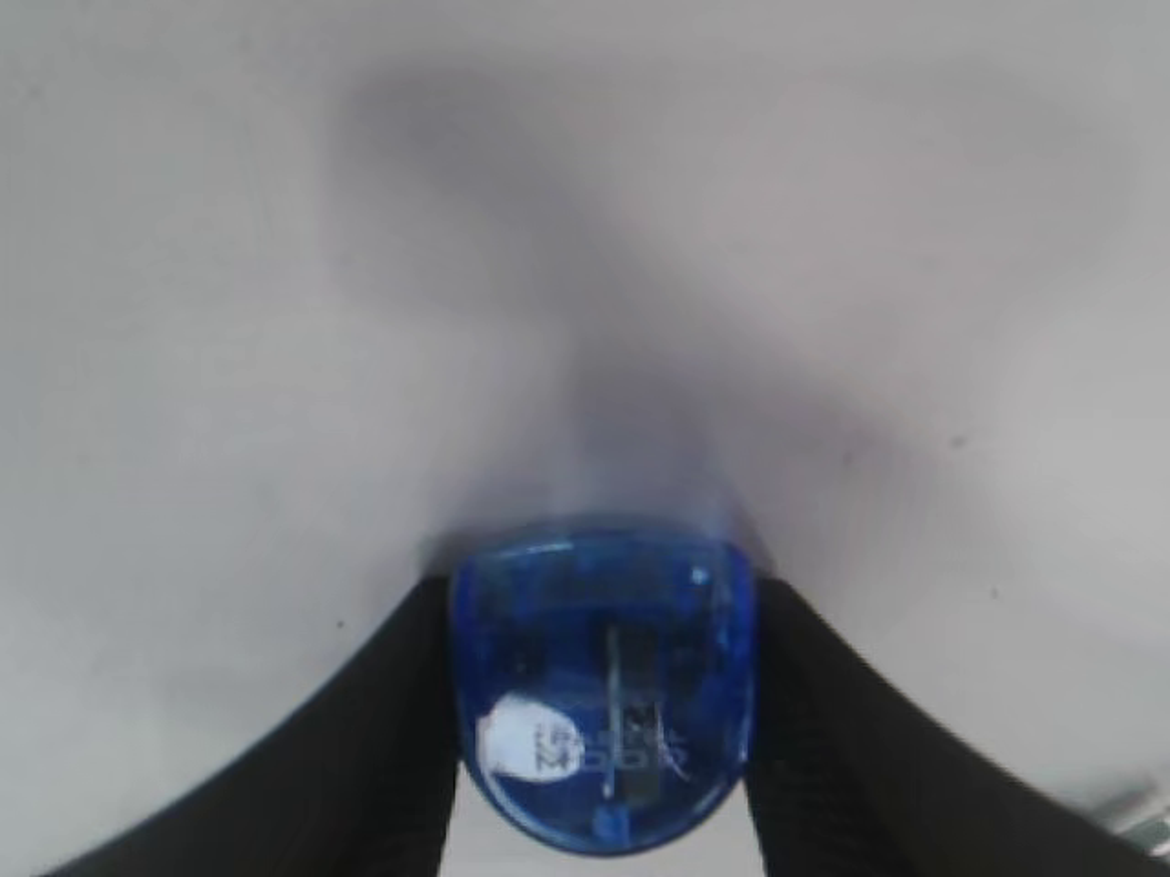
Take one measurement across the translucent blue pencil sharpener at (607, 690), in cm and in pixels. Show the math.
Real size: about 3.4 cm
Opposite edges: (457, 690), (754, 690)
Apparent size = 754 - 457 = 297 px
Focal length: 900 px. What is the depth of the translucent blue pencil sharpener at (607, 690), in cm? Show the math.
Depth = focal length * real size / apparent size = 900 * 3.4 / 297 = 10.3 cm
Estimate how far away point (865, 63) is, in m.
0.09
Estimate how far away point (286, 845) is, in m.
0.06
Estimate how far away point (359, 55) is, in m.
0.09
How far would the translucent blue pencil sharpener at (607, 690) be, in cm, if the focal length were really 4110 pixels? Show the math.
Depth = focal length * real size / apparent size = 4110 * 3.4 / 297 = 47.1 cm
